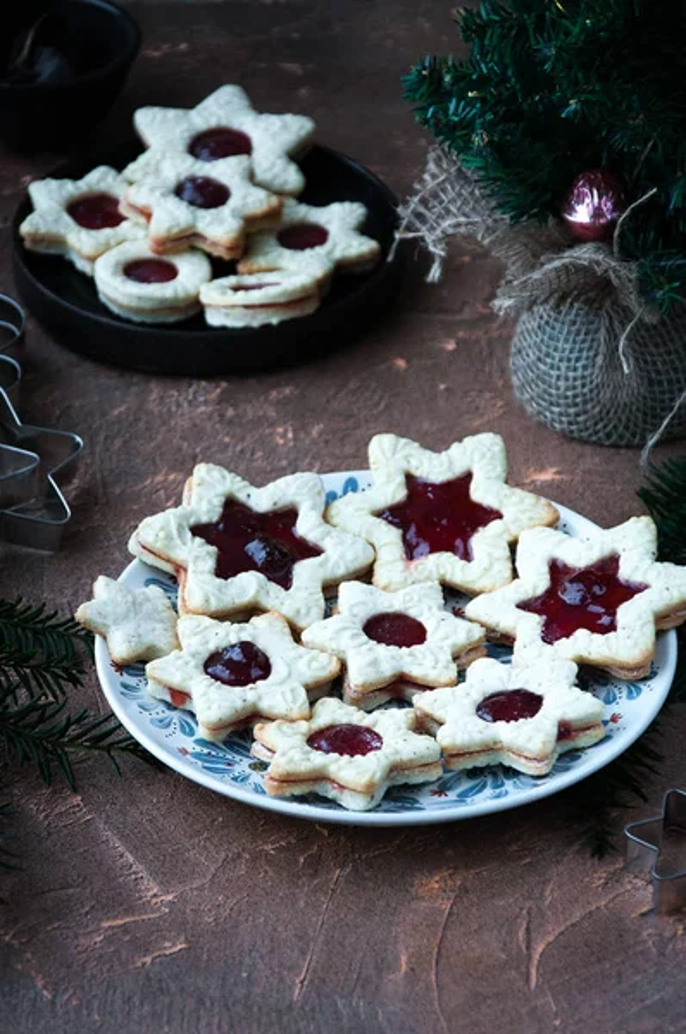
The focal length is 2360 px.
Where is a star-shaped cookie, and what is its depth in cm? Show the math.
Location: (252, 547)
Opposite edges: (135, 533), (371, 560)
Span in the image = √((371 − 135)² + (560 − 533)²) = 238 px
Physical span ≈ 9.0 cm
Depth = focal length × physical span ÷ span in the image = 2360 × 9.0 ÷ 238 = 89.2 cm
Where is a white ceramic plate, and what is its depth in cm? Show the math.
Location: (400, 802)
Opposite edges: (116, 714), (643, 729)
Span in the image = √((643 − 116)² + (729 − 714)²) = 527 px
Physical span ≈ 18.2 cm
Depth = focal length × physical span ÷ span in the image = 2360 × 18.2 ÷ 527 = 81.5 cm
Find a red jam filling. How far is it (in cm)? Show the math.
Location: (581, 598)
Opposite edges: (519, 609), (647, 586)
Span in the image = √((647 − 519)² + (609 − 586)²) = 130 px
Physical span ≈ 4.7 cm
Depth = focal length × physical span ÷ span in the image = 2360 × 4.7 ÷ 130 = 85.3 cm
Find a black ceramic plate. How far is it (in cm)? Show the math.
Location: (193, 335)
Opposite edges: (35, 314), (397, 262)
Span in the image = √((397 − 35)² + (314 − 262)²) = 366 px
Physical span ≈ 16.4 cm
Depth = focal length × physical span ÷ span in the image = 2360 × 16.4 ÷ 366 = 105.7 cm
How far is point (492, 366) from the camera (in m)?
1.062
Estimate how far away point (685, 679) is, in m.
0.871
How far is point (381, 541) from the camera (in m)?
0.895
